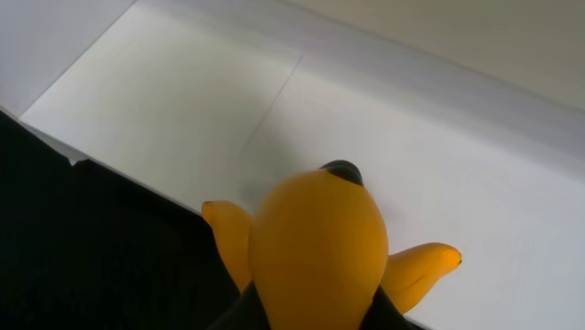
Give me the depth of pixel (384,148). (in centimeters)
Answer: about 23.9 centimeters
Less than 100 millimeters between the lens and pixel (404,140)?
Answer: no
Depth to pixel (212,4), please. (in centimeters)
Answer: about 30.4 centimeters
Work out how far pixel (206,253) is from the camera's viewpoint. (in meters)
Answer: about 0.301 meters
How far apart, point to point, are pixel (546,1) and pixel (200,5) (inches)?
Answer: about 10.2 inches
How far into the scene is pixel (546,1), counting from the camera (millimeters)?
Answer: about 204 millimeters
